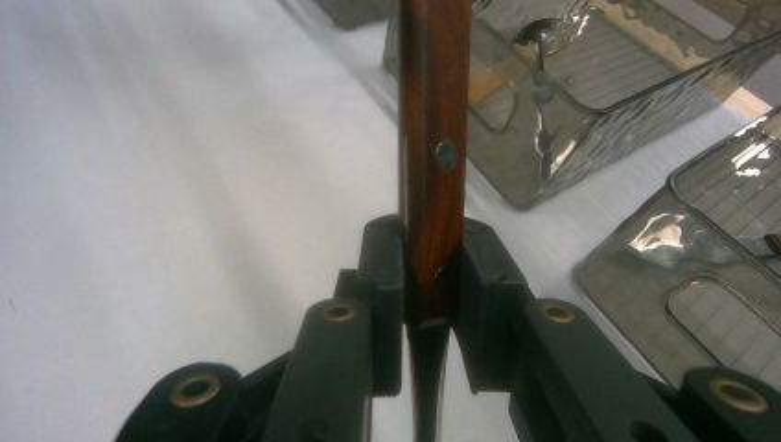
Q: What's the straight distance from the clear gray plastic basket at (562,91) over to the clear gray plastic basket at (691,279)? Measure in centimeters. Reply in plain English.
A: Approximately 9.3 cm.
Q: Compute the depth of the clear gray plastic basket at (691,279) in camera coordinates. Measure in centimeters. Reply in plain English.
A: The camera is 15.8 cm from the clear gray plastic basket at (691,279).
